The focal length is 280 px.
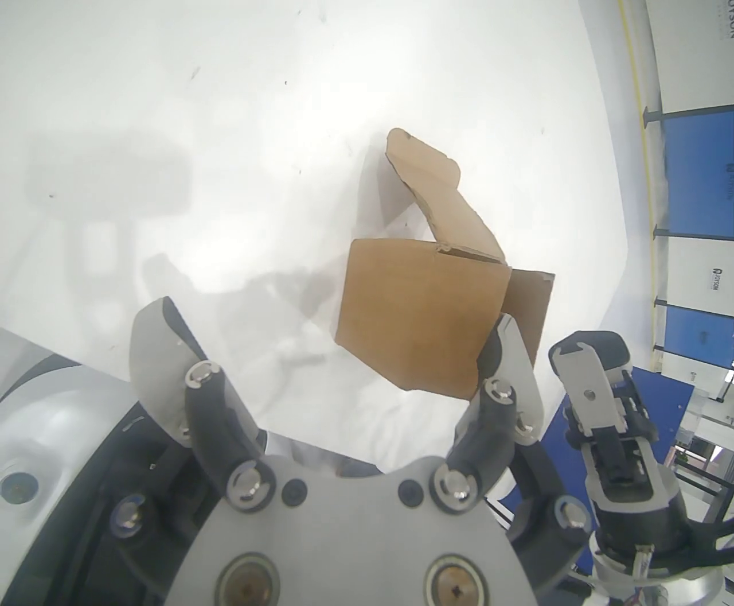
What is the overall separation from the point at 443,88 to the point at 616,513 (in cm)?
33.1

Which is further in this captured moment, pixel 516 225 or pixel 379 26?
pixel 516 225

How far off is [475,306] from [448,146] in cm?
18.0

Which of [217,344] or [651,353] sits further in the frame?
[651,353]

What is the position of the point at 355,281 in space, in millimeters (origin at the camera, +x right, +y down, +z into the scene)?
(-1, -15, 193)

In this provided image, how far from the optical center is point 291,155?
6.68 inches

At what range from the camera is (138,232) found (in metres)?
0.137

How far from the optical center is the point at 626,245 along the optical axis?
554 mm

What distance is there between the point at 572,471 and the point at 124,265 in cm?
74.6

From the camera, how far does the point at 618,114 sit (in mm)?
1876

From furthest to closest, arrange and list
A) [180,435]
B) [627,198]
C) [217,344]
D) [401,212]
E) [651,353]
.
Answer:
[651,353], [627,198], [401,212], [217,344], [180,435]

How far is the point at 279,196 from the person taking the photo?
17.1 cm

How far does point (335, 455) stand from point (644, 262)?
4.303 m

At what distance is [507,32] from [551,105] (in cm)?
10.9

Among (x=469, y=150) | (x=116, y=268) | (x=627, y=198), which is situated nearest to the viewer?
(x=116, y=268)

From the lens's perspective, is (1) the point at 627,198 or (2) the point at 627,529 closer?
(2) the point at 627,529

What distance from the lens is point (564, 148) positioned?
34.6 cm

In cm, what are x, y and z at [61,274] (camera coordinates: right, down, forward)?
(-14.2, -1.3, 12.2)

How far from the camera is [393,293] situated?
0.524 feet

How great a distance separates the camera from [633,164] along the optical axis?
7.246ft

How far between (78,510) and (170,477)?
64.4 centimetres

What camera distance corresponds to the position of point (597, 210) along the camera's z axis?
43.9 centimetres

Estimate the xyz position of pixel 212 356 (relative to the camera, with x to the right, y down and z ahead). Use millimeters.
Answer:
(-90, 33, 170)
